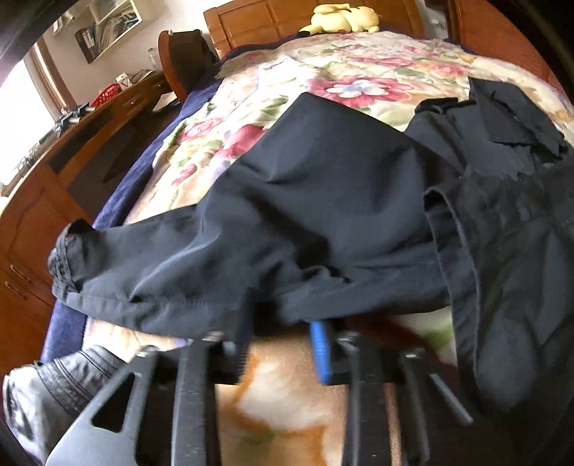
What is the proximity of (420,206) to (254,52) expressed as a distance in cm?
123.1

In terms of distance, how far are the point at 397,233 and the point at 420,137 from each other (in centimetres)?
10.8

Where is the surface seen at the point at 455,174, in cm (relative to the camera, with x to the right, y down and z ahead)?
(10.4, -4.0, 9.7)

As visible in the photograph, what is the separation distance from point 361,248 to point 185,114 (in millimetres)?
617

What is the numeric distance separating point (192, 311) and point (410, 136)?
217 mm

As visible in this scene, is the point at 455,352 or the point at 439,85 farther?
the point at 439,85

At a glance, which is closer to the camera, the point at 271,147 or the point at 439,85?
the point at 271,147

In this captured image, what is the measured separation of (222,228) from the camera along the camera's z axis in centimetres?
13.6

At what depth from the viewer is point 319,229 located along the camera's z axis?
0.426ft

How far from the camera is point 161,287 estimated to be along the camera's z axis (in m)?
0.137

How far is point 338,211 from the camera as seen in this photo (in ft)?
0.406

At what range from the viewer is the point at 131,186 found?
286 millimetres

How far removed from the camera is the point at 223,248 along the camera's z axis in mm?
131

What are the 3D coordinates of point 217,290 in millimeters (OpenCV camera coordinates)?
(-39, 30, 129)

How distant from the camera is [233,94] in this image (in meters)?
0.500

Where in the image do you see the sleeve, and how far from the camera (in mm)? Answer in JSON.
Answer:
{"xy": [250, 215], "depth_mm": 137}

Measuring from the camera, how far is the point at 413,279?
0.100 meters
